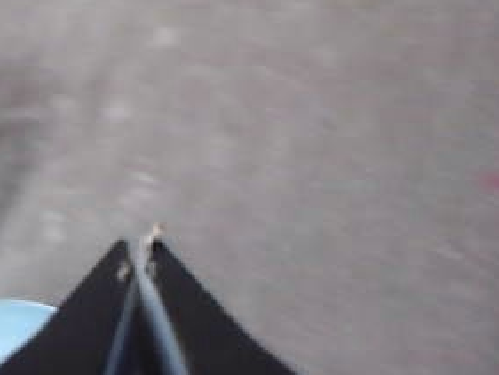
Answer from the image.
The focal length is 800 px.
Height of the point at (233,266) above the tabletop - 0cm
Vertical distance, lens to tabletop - 21cm
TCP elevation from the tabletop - 13cm
